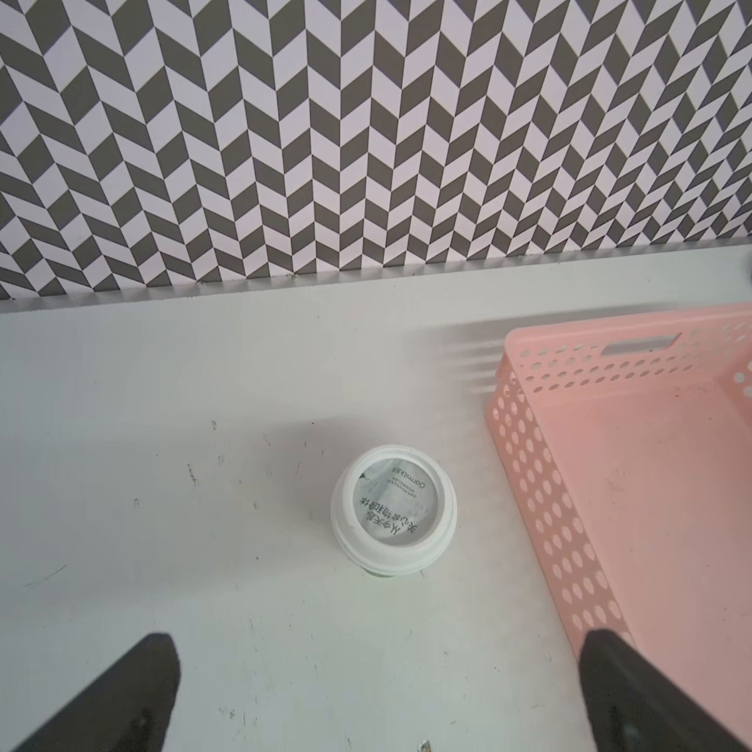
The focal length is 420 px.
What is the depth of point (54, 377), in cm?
36.6
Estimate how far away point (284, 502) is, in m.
0.32
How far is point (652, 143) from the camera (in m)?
0.42
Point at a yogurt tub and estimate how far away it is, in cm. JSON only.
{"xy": [395, 494], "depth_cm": 25.1}
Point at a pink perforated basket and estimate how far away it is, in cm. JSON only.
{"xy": [717, 476], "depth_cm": 35.0}
